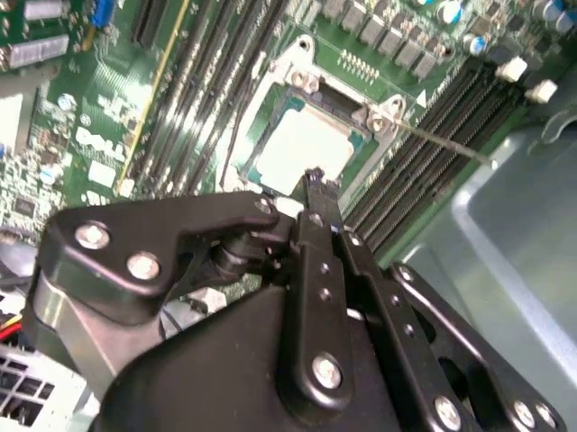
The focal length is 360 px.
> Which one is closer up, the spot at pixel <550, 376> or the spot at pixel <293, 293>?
spot at pixel <293, 293>
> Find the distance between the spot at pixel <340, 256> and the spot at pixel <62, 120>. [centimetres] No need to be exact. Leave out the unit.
16
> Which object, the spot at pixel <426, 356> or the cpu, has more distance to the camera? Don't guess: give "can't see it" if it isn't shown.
cpu
